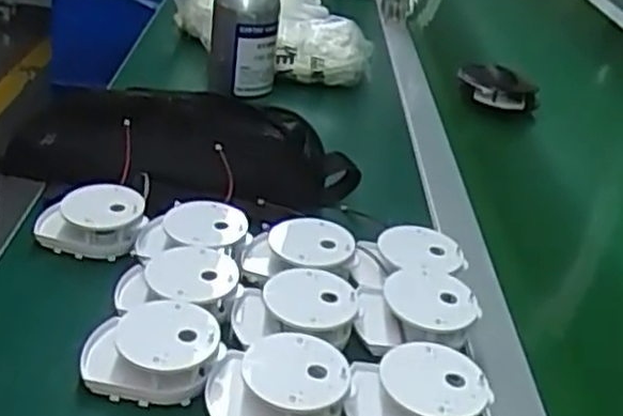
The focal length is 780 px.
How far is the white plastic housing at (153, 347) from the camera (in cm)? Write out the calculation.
Edges: (81, 352), (226, 351)
Real size ≈ 9.2 cm
Apparent size = √((226 - 81)² + (352 - 351)²) = 145 px
Distance from the camera = focal length × real size / apparent size = 780 × 9.2 / 145 = 49.5 cm
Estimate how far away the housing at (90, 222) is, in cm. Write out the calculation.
Edges: (35, 222), (146, 222)
Real size ≈ 9.0 cm
Apparent size = 146 - 35 = 111 px
Distance from the camera = focal length × real size / apparent size = 780 × 9.0 / 111 = 63.2 cm
